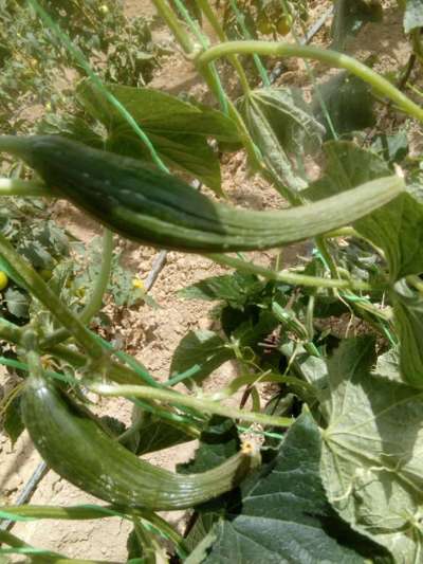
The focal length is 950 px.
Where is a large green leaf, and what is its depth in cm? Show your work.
Position in the image: (286, 513)
Endpoints: (207, 562), (322, 486)
Apparent size = √((322 - 207)² + (562 - 486)²) = 138 px
Physical size ≈ 8.7 cm
Distance from the camera = focal length × physical size / apparent size = 950 × 8.7 / 138 = 59.9 cm
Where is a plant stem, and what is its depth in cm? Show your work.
Position in the image: (188, 402)
Endpoints: (89, 385), (292, 421)
Apparent size = √((292 - 89)² + (421 - 385)²) = 206 px
Physical size ≈ 13.0 cm
Distance from the camera = focal length × physical size / apparent size = 950 × 13.0 / 206 = 60.0 cm
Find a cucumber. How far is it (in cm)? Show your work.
Position in the image: (112, 459)
Endpoints: (23, 419), (216, 495)
Apparent size = √((216 - 23)² + (495 - 419)²) = 207 px
Physical size ≈ 12.1 cm
Distance from the camera = focal length × physical size / apparent size = 950 × 12.1 / 207 = 55.5 cm
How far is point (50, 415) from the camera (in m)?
0.544
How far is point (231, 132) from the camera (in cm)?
62.8
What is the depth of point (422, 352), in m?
0.602
